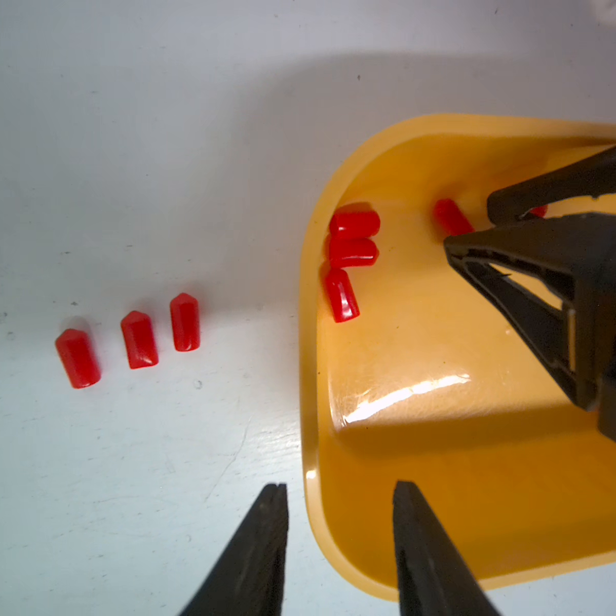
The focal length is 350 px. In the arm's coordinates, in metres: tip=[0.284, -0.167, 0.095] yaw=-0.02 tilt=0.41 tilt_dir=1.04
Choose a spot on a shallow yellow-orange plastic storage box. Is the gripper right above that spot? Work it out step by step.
Shallow yellow-orange plastic storage box: pixel (416, 373)
Going straight down, the gripper lands at: (330, 456)
Offset right in the picture ~ 0.057 m
Offset up in the picture ~ 0.004 m
Picture right, in the arm's axes = (cos(yaw), sin(yaw)) = (cos(-0.02), sin(-0.02)) = (1.000, -0.020)
Picture up, in the arm's axes = (-sin(yaw), cos(yaw)) = (0.020, 1.000)
Move = offset right * picture right + offset up * picture up = 0.057 * (1.000, -0.020) + 0.004 * (0.020, 1.000) = (0.057, 0.003) m
New position = tip + move = (0.284, -0.167) + (0.057, 0.003) = (0.341, -0.164) m
Length of the move = sqrt(0.057**2 + 0.003**2) = 0.057 m
Lined up (within 0.02 m)? 0.057 >= 0.02, so no
